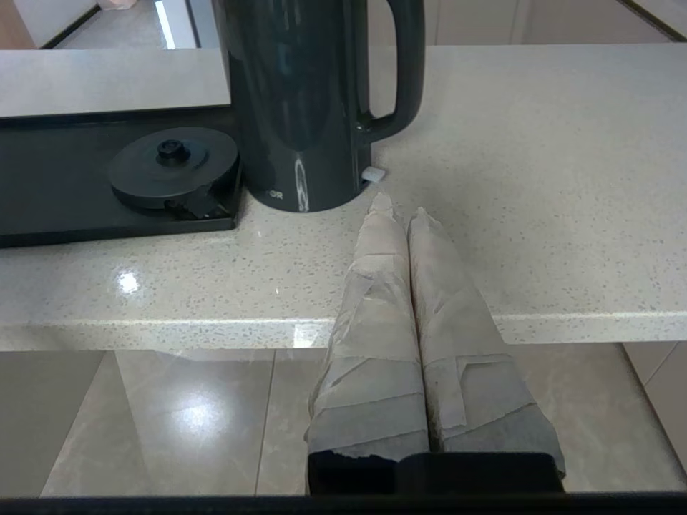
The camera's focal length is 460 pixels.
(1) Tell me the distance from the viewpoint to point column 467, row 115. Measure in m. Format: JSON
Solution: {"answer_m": 0.603}
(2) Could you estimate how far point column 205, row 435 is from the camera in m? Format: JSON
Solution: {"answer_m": 1.165}
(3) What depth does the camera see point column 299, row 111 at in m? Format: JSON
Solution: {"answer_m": 0.395}
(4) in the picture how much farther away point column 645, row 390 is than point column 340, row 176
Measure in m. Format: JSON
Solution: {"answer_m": 0.727}
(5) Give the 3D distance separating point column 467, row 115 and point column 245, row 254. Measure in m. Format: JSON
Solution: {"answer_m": 0.363}
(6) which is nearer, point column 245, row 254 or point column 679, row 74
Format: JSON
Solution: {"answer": "point column 245, row 254"}
